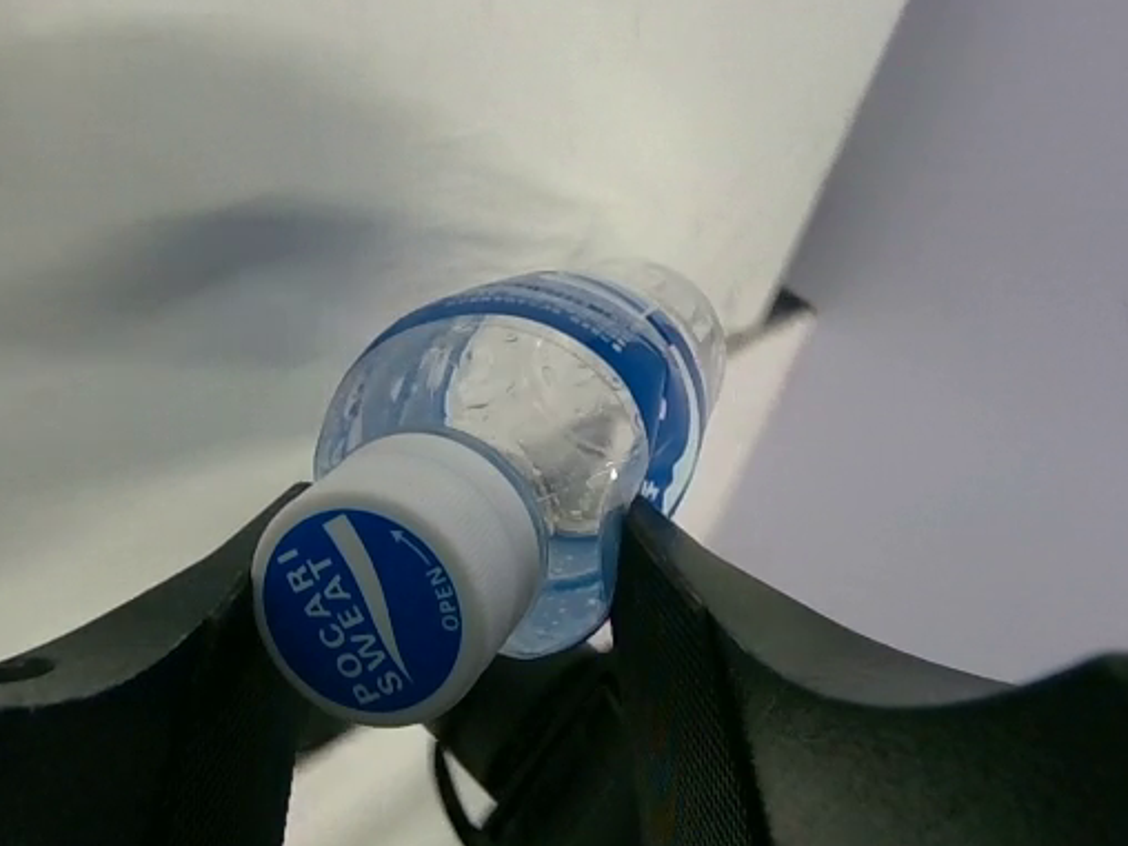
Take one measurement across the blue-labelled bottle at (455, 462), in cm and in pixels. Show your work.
Physical size ~ 5.5 cm
Edge pixels: (337, 387), (617, 565)
Apparent size = sqrt((617 - 337)**2 + (565 - 387)**2) = 332 px
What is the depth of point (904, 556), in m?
0.52
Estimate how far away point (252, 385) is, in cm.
21.9
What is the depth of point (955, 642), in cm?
51.4
